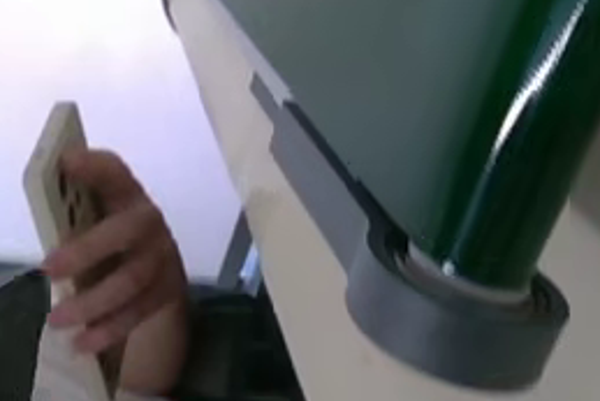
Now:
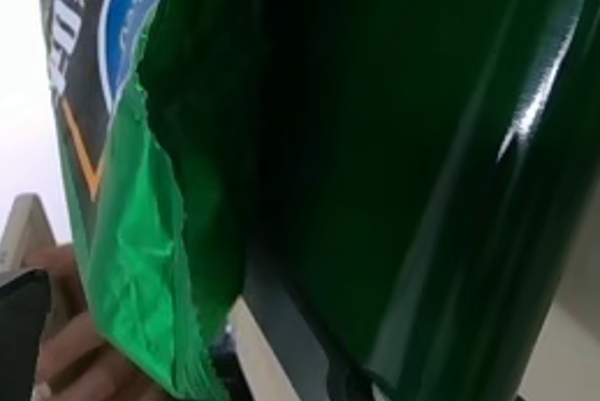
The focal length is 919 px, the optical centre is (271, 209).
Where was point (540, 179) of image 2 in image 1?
[575, 61]
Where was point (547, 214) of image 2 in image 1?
[581, 86]
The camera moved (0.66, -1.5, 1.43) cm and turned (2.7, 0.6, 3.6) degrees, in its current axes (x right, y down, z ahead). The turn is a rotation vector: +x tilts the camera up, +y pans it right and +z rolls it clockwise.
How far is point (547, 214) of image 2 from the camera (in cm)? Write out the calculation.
In image 1: (581, 86)
Lens distortion: small
With the camera's turn undone = (581, 86) rotated by (-2.7, -0.6, -3.6) degrees = (562, 111)
Shift in y = 111 − 214 = -103 px
Pixels from centre = 111 − 209 = -98 px
Depth = (focal length × move down − pixels from centre × move ahead) ÷ shift = (919 × (-1.5) − (-98) × 1.43) ÷ (-103) = (-1378.5 − (-140.14)) ÷ (-103) = -1238.36 ÷ (-103) = 12.0 cm
